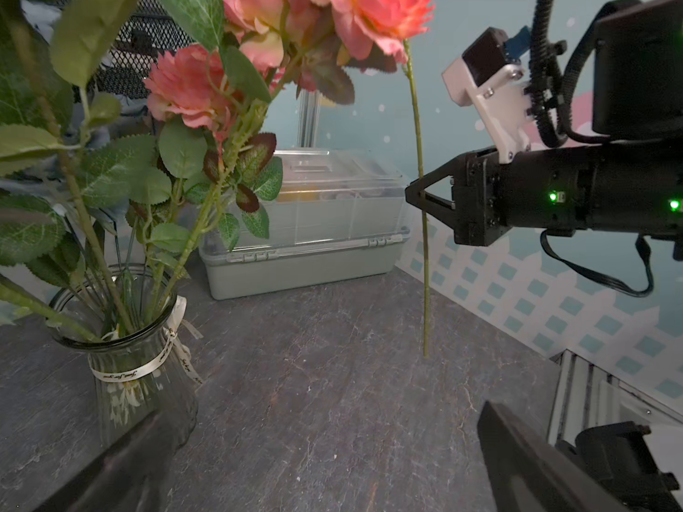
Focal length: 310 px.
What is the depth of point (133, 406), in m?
0.30
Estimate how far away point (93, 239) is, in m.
0.21
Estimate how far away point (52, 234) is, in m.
0.17
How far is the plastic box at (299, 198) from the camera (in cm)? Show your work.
Actual size ≈ 25.6 cm
Opposite edges: (291, 150), (313, 284)
Apparent size = √((313 - 291)² + (284 - 150)²) = 136 px
Depth = focal length × actual size / apparent size = 310 × 25.6 / 136 = 58.4 cm
